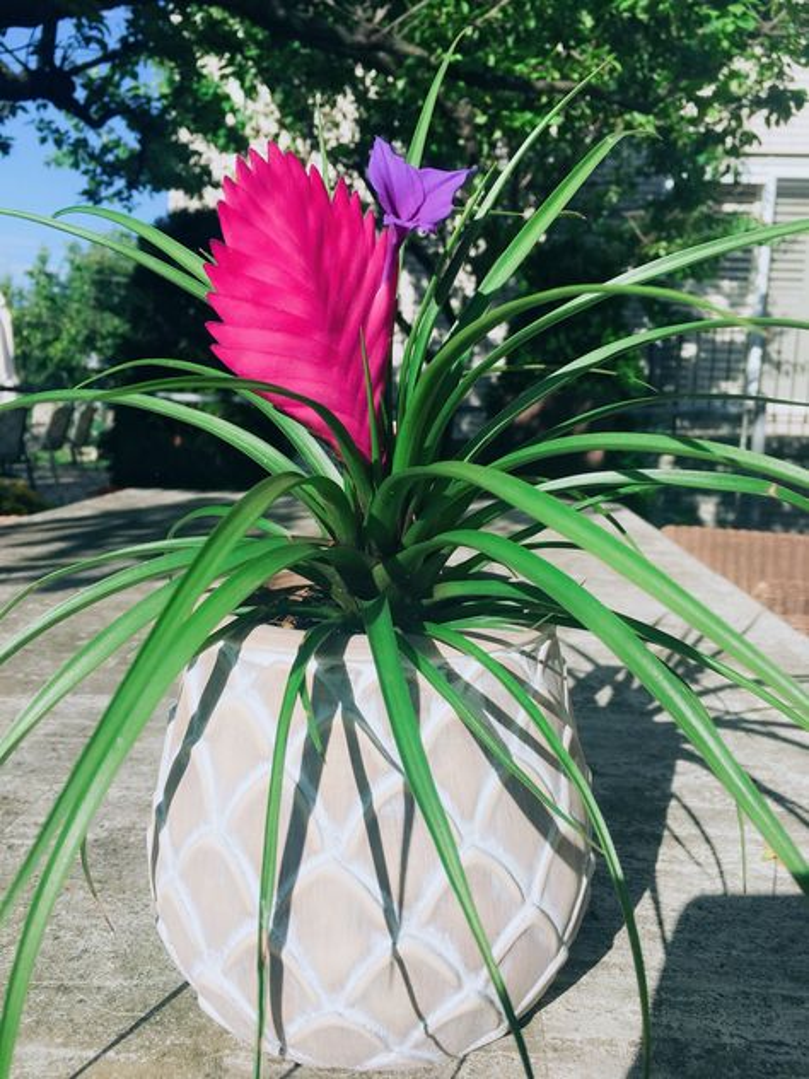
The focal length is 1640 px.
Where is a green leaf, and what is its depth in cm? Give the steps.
Pixel: (586, 798)
Opposite edges: (449, 627), (647, 1074)
Apparent size = sqrt((647 - 449)^2 + (1074 - 627)^2) = 489 px
Physical size: about 15.8 cm
Depth = focal length * physical size / apparent size = 1640 * 15.8 / 489 = 53.0 cm
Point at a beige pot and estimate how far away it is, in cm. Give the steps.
Pixel: (364, 856)
Opposite edges: (162, 764), (569, 944)
Apparent size = sqrt((569 - 162)^2 + (944 - 764)^2) = 445 px
Physical size: about 14.6 cm
Depth = focal length * physical size / apparent size = 1640 * 14.6 / 445 = 53.8 cm
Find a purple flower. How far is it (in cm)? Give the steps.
Pixel: (412, 190)
Opposite edges: (369, 163), (449, 214)
Apparent size = sqrt((449 - 369)^2 + (214 - 163)^2) = 95 px
Physical size: about 3.1 cm
Depth = focal length * physical size / apparent size = 1640 * 3.1 / 95 = 53.5 cm
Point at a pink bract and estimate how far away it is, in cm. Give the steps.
Pixel: (302, 292)
Opposite edges: (268, 149), (367, 456)
Apparent size = sqrt((367 - 268)^2 + (456 - 149)^2) = 323 px
Physical size: about 10.4 cm
Depth = focal length * physical size / apparent size = 1640 * 10.4 / 323 = 52.8 cm
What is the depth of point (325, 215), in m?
0.526
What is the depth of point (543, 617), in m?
0.576
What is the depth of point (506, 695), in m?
0.542
